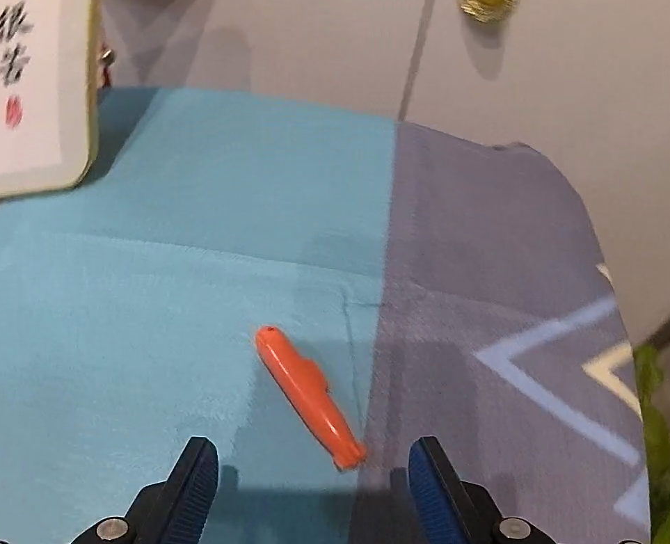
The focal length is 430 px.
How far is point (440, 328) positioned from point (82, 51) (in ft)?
0.868

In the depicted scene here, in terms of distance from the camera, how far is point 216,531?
0.145 m

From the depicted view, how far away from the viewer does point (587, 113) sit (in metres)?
0.391

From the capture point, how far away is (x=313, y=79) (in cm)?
46.6

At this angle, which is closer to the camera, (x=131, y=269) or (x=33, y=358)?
(x=33, y=358)

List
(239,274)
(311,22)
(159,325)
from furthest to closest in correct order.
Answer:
(311,22)
(239,274)
(159,325)

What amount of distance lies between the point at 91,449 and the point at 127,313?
0.249 ft

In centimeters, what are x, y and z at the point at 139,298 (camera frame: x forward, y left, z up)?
(21.6, 10.6, -1.2)

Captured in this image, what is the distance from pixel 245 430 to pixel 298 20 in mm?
423

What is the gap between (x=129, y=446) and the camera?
0.538 ft

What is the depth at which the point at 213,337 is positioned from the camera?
0.207 metres

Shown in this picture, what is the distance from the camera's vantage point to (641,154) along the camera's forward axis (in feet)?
1.294

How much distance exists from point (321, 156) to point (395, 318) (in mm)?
151

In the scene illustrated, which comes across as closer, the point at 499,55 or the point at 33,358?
the point at 33,358

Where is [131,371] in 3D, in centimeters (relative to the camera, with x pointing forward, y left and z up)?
(18.8, 9.9, -4.6)

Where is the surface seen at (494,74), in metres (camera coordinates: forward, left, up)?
(0.403, -0.169, 0.215)

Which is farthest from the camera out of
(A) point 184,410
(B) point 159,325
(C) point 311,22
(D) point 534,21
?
(C) point 311,22

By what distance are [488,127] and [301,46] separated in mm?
226

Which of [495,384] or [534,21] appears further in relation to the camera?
[534,21]

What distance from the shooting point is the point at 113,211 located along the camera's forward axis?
254 millimetres

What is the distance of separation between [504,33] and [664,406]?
2.191 feet

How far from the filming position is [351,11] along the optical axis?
39.6 cm

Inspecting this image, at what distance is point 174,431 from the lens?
173mm
